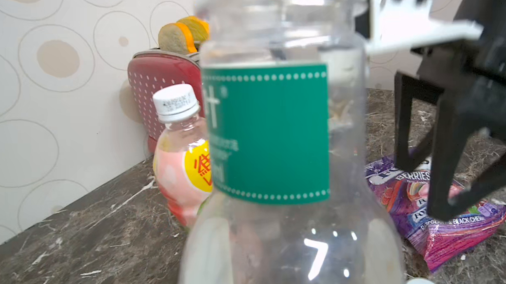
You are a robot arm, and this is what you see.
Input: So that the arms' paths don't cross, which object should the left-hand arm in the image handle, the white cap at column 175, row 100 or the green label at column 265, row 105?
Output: The white cap.
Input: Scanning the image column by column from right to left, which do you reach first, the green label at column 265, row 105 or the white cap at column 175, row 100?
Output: The green label.
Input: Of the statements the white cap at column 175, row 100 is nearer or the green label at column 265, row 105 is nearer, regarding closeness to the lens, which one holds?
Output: The green label is nearer.
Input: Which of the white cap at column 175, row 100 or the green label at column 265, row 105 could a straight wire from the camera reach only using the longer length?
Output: The white cap.
